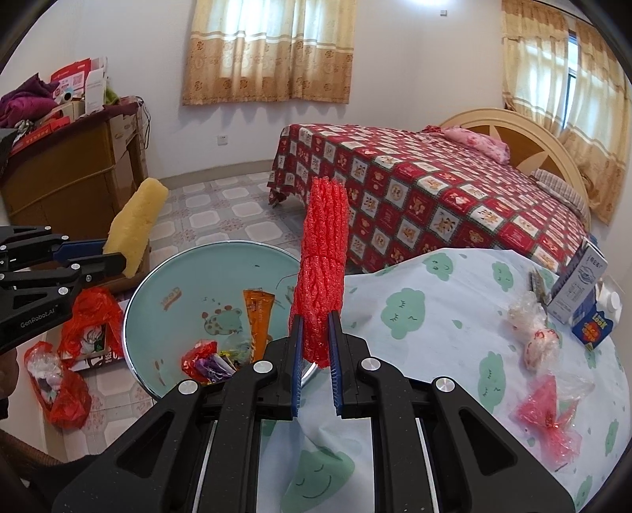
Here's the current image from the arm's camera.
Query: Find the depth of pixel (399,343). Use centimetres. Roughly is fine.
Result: ~19cm
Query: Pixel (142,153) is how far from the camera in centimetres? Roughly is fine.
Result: ~129cm
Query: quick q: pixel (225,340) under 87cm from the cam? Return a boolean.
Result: true
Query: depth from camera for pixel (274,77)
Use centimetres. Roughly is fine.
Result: ~159cm
